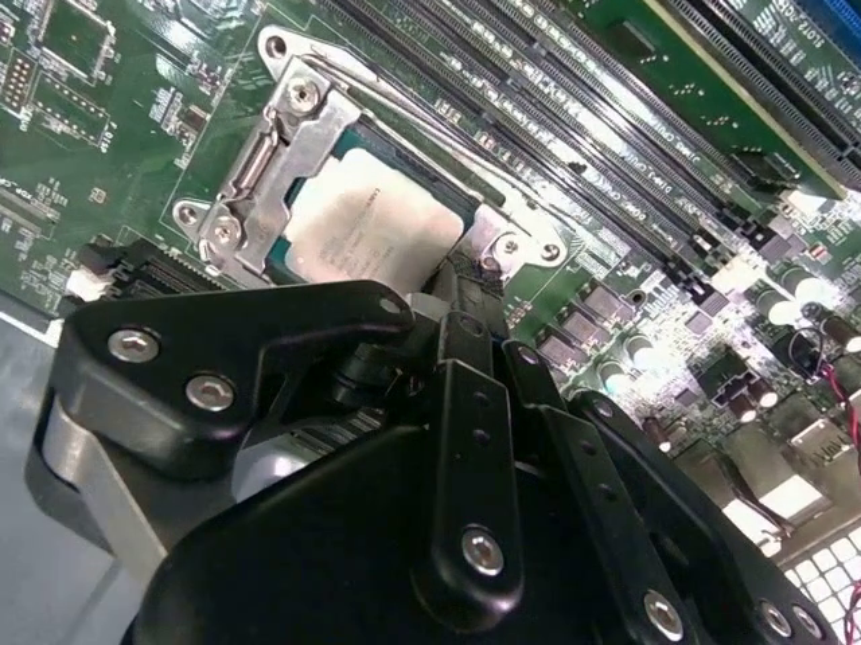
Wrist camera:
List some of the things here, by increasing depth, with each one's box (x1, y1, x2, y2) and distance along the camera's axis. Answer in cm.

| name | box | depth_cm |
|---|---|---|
| green RAM module | [565, 0, 845, 199] | 11.3 |
| green motherboard | [0, 0, 861, 453] | 14.8 |

